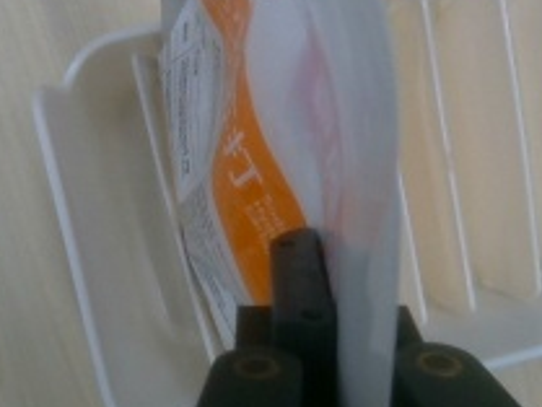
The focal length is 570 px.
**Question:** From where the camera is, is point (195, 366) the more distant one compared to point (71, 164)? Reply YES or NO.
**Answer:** YES

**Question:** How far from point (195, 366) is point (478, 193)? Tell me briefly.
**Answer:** As the crow flies, point (478, 193) to point (195, 366) is 155mm.

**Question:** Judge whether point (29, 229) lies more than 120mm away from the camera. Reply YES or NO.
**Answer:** YES

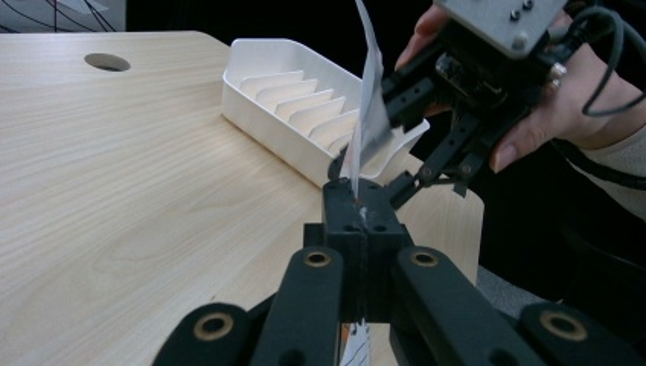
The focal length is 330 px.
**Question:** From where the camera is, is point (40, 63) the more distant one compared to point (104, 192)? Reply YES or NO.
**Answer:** YES

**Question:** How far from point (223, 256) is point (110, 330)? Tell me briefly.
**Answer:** As the crow flies, point (110, 330) to point (223, 256) is 87mm.

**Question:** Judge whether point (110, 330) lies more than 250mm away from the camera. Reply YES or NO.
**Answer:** NO

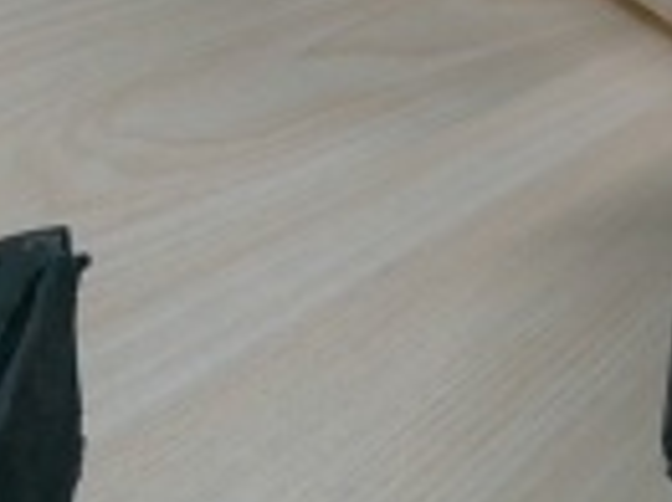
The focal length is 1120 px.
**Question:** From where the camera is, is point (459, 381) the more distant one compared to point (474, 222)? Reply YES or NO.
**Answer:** NO

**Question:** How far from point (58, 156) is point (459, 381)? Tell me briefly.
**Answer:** As the crow flies, point (459, 381) to point (58, 156) is 103mm.

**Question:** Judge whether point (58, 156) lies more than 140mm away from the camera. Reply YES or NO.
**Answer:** YES

